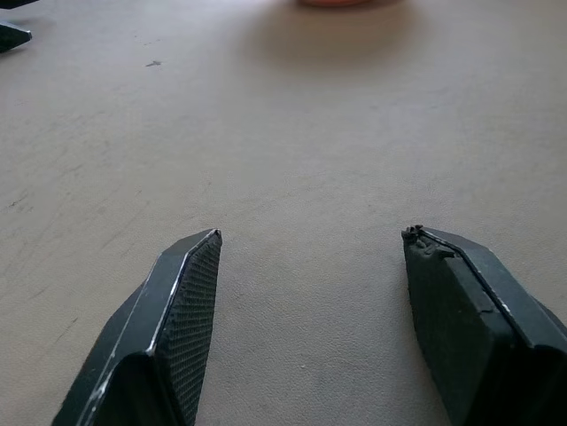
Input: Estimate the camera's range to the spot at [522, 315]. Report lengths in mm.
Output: 59 mm from the camera.
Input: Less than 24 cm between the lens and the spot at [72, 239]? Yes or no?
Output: yes
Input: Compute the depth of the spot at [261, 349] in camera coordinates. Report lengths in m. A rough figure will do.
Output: The camera is 0.09 m from the spot at [261, 349].
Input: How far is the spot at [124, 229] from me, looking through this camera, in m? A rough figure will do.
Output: Close to 0.12 m.
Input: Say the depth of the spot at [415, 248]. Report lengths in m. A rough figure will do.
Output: The camera is 0.09 m from the spot at [415, 248].
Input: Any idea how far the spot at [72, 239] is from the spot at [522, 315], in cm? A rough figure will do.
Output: About 13 cm, straight-line.
